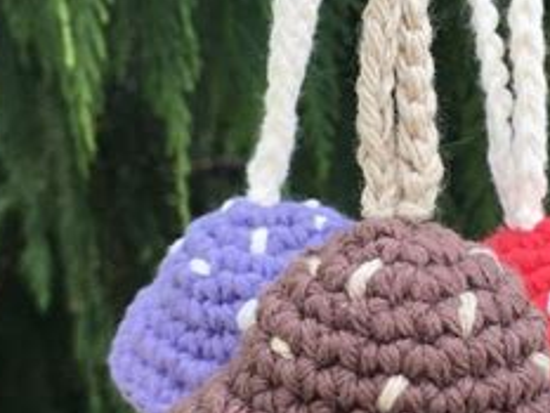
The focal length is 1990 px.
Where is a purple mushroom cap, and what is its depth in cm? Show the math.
Pixel: (208, 298)
Opposite edges: (121, 392), (305, 201)
Size in pixels = √((305 - 121)² + (392 - 201)²) = 265 px
True size ≈ 4.1 cm
Distance = focal length × true size / size in pixels = 1990 × 4.1 / 265 = 30.8 cm
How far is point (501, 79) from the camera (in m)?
0.31
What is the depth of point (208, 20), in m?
0.40
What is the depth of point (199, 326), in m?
0.31
